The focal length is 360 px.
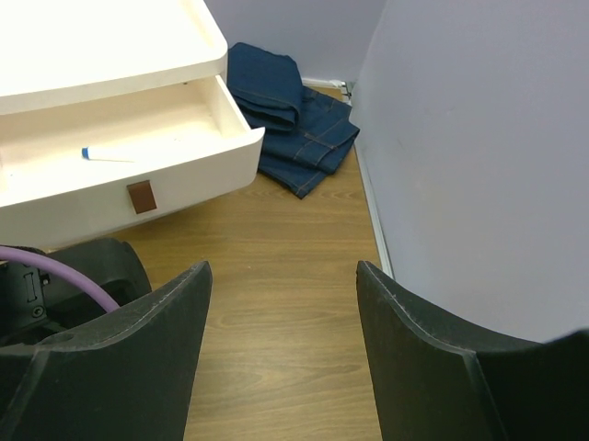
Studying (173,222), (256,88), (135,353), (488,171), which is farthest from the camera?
(256,88)

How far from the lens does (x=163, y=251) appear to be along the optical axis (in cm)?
52.1

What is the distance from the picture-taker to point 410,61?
1.993 feet

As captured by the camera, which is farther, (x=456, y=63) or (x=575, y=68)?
(x=456, y=63)

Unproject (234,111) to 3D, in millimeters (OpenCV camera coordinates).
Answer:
(-66, -117, 382)

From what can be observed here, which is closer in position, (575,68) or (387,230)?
(575,68)

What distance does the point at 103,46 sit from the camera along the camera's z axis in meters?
0.372

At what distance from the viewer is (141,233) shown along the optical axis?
52.9 centimetres

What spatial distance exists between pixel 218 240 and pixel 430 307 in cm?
47.7

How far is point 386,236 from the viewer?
0.660 meters

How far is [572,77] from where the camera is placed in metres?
0.336

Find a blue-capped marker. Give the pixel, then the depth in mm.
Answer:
(102, 154), 388 mm

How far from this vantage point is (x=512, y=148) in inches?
15.82

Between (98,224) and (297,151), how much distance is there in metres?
0.372

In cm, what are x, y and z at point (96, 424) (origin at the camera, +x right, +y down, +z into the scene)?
(-3.8, 3.8, 6.7)

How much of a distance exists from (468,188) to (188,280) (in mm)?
438

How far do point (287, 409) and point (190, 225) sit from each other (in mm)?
293

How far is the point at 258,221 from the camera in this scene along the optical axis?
0.577 metres
